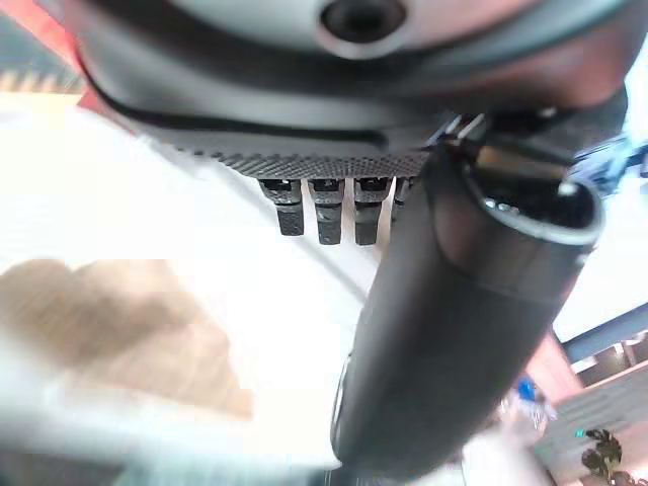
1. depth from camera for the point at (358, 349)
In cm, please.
about 9.3 cm
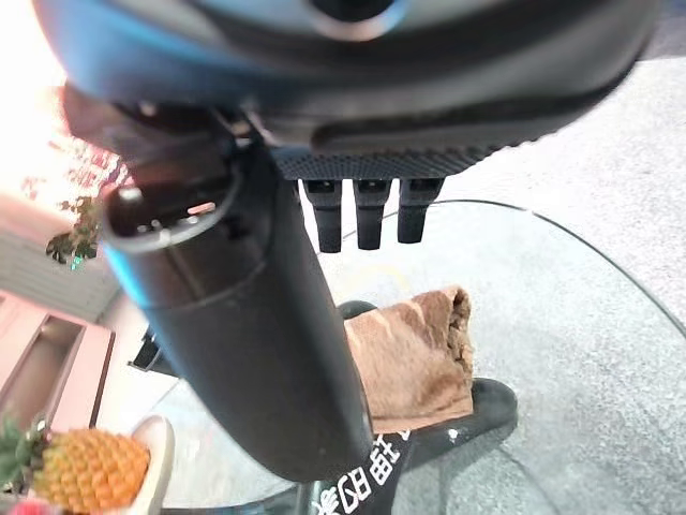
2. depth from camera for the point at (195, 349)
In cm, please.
about 6.0 cm
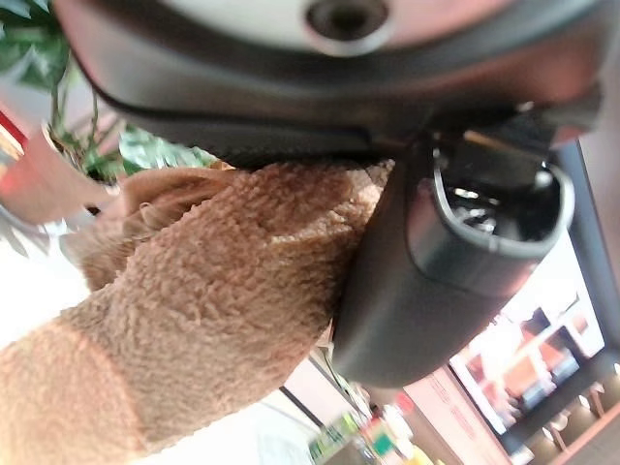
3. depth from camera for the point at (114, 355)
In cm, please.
about 8.2 cm
